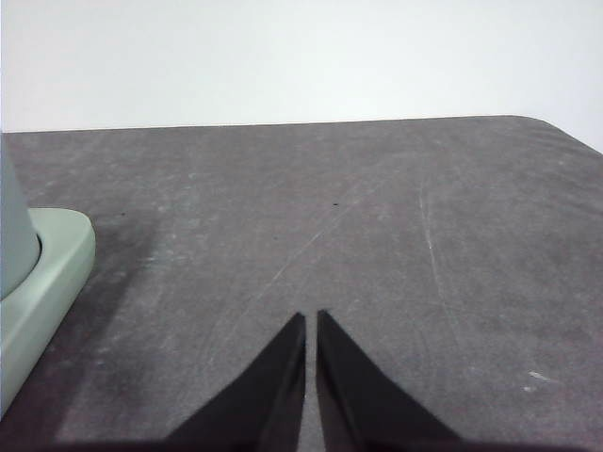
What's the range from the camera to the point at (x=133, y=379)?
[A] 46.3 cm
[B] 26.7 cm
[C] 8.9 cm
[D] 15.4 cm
[B] 26.7 cm
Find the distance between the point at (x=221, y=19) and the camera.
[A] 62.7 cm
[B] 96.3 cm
[A] 62.7 cm
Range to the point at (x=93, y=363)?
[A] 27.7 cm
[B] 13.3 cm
[A] 27.7 cm
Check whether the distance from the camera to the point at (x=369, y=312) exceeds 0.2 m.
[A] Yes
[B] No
[A] Yes
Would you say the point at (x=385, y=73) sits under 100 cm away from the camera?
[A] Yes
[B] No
[A] Yes
